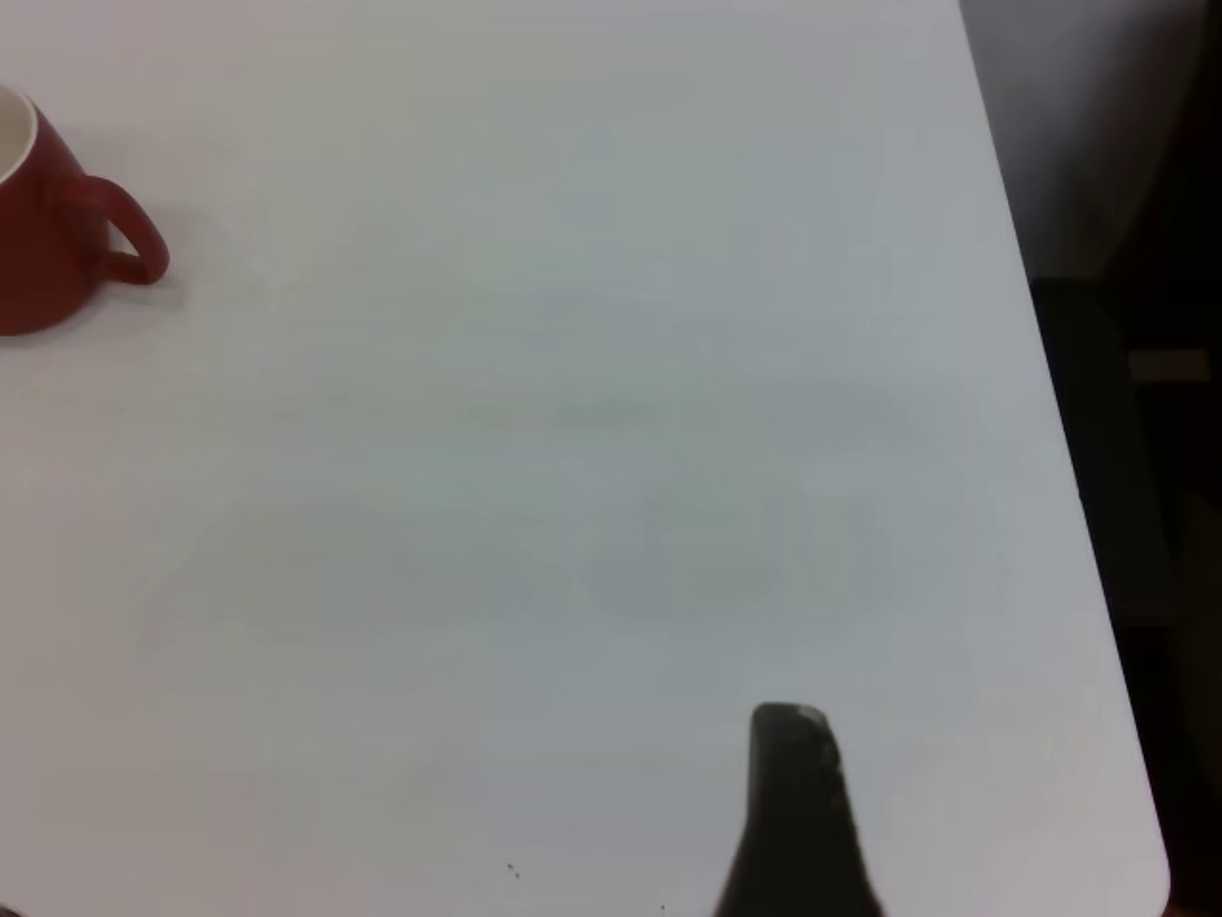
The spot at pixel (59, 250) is 4.7 cm above the tabletop.
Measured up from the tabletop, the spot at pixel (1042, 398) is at 0.0 cm.
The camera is 45.7 cm above the tabletop.
